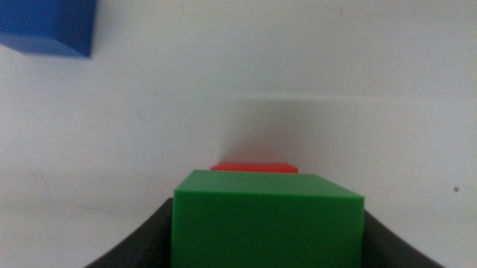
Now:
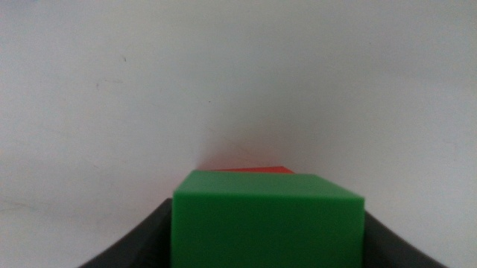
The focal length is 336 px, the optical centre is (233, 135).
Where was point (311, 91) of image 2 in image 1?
[301, 98]
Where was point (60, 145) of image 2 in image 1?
[116, 161]
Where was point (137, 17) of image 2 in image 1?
[162, 59]
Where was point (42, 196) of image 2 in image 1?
[106, 200]
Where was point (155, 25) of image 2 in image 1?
[176, 63]
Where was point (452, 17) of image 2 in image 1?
[413, 24]
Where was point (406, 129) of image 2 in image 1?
[383, 119]
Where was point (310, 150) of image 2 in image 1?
[306, 144]
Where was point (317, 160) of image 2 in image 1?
[312, 152]
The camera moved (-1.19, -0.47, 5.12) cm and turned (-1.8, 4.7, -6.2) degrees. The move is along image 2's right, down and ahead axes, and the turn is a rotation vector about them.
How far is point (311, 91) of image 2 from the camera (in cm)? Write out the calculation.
Match in image 1: (301, 98)
Lens distortion: small
With the camera's turn undone = (301, 98) rotated by (1.8, -4.7, 6.2) degrees = (277, 94)
Disparity in x = 277 - 311 = -34 px
Pixels from centre = 277 - 233 = 44 px
Depth = (focal length * move right - pixels from centre * move ahead) / disparity = (336 * (-1.19) - 44 * 5.12) / (-34) = (-399.84 - 225.28) / (-34) = -625.12 / (-34) = 18.4 cm
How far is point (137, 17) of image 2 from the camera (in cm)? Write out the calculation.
Match in image 1: (162, 59)
Lens distortion: small
With the camera's turn undone = (162, 59) rotated by (1.8, -4.7, 6.2) degrees = (142, 37)
Disparity in y = 37 - 17 = 20 px
Pixels from centre = 37 - 135 = -98 px
Depth = (focal length * move down - pixels from centre * move ahead) / disparity = (336 * (-0.47) - (-98) * 5.12) / 20 = (-157.92 - (-501.76)) / 20 = 343.84 / 20 = 17.2 cm
